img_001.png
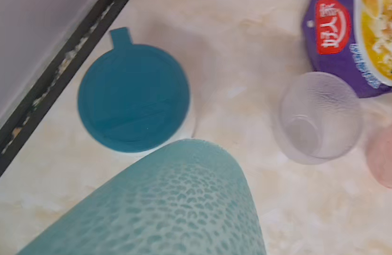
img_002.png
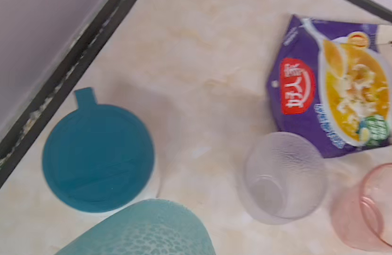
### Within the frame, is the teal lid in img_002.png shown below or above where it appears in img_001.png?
below

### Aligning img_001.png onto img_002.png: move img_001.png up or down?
down

